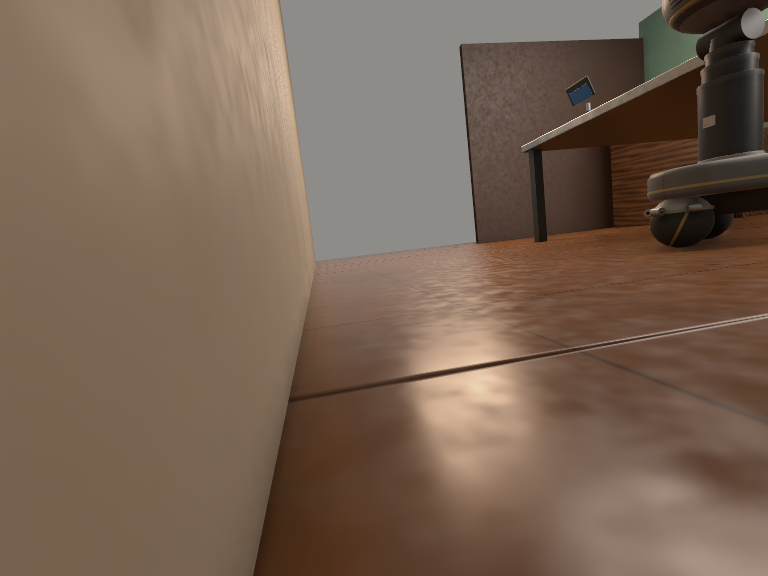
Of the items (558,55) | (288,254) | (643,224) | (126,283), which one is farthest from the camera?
(558,55)

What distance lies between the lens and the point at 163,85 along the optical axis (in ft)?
0.405

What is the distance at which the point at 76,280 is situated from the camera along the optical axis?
0.067m

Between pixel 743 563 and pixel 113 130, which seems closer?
pixel 113 130

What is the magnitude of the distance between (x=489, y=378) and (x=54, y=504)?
0.311 metres

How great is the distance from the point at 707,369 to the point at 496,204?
4348 millimetres

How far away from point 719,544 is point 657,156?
182.87 inches

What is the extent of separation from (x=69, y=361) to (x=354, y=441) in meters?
0.210

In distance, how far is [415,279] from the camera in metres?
1.229

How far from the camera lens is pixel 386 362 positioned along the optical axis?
40.6 centimetres

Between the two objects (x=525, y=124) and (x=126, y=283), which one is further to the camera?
(x=525, y=124)

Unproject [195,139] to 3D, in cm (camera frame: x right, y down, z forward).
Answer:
(-7.6, -6.0, 15.2)

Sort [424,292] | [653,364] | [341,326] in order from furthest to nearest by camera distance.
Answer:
1. [424,292]
2. [341,326]
3. [653,364]

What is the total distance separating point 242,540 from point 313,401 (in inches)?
7.15

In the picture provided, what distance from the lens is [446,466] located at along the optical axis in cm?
21.0

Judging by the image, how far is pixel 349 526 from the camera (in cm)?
17.3

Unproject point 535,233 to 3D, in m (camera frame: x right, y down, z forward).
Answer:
(1.187, -0.427, 2.949)

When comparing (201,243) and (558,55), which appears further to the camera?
(558,55)

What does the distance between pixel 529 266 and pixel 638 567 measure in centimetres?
116.0

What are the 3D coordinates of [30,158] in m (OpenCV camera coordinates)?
(-0.056, -0.020, 0.059)

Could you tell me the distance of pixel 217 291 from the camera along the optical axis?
6.05 inches

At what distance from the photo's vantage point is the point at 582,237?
9.438 feet

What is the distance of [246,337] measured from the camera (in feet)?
0.641
